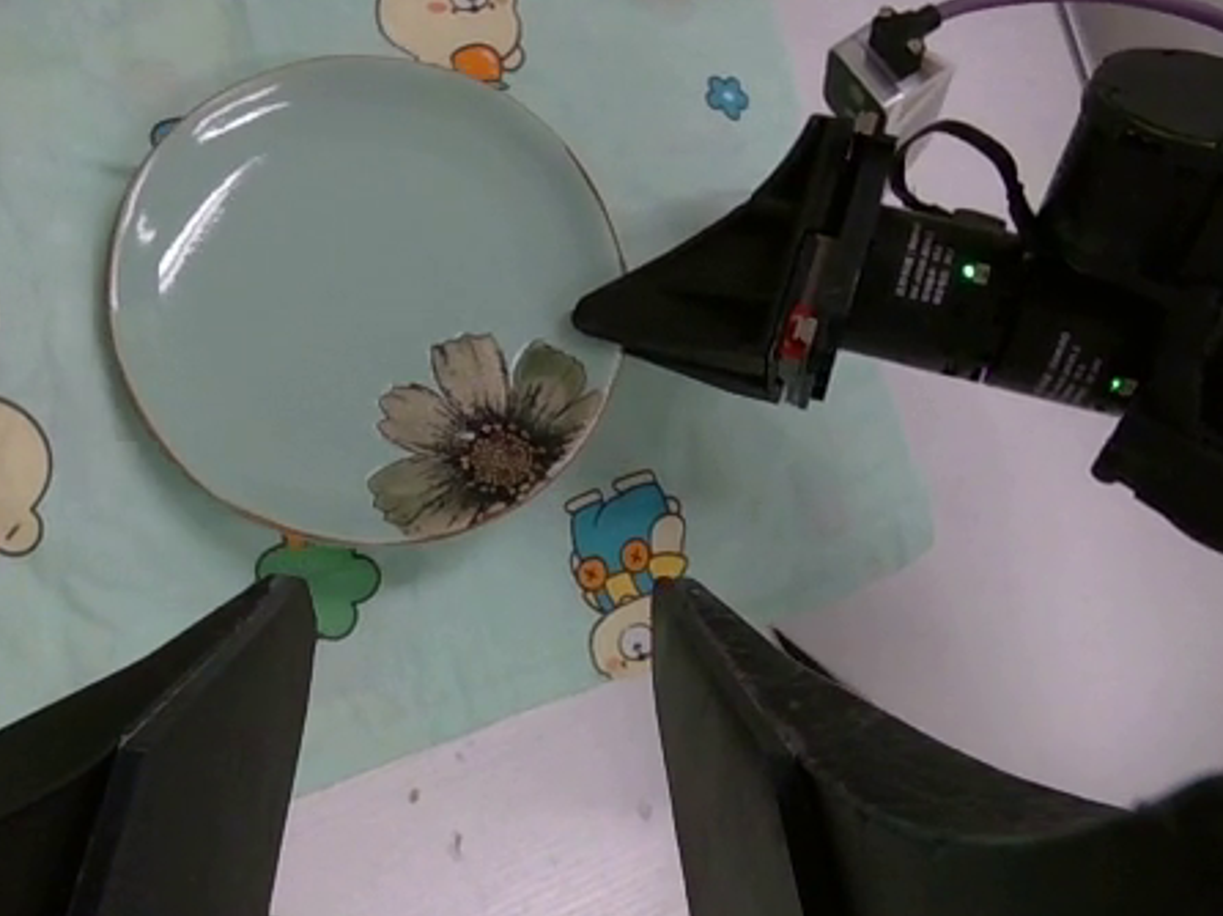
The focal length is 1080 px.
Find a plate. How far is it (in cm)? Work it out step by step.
Location: (368, 294)
Opposite edges: (357, 547), (370, 59)
Size in the image = √((370 − 357)² + (547 − 59)²) = 488 px
Actual size ≈ 21.1 cm
Depth = focal length × actual size / size in the image = 1080 × 21.1 / 488 = 46.7 cm
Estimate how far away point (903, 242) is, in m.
0.39
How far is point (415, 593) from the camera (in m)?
0.44
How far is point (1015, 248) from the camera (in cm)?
38.2
